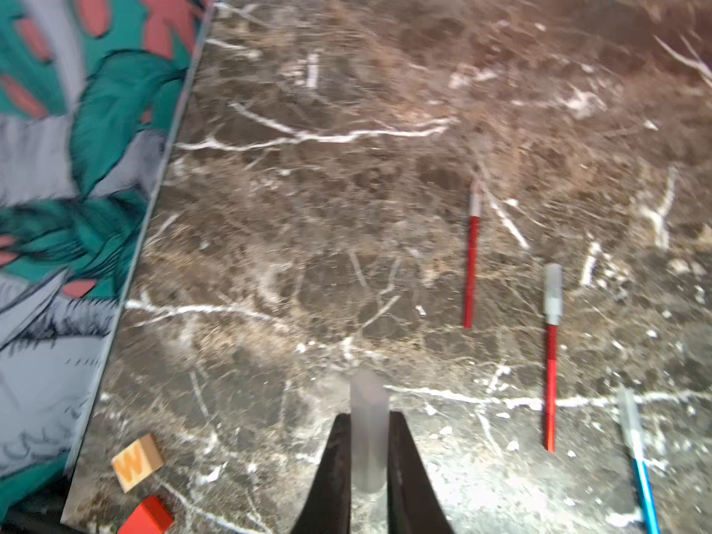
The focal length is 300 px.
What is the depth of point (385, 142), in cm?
29.9
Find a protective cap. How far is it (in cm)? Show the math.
Pixel: (369, 406)
Opposite edges: (351, 431), (388, 431)
Apparent size = 388 - 351 = 37 px
Real size ≈ 1.0 cm
Depth = focal length · real size / apparent size = 300 · 1.0 / 37 = 8.1 cm
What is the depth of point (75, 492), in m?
0.278
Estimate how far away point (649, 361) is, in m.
0.247
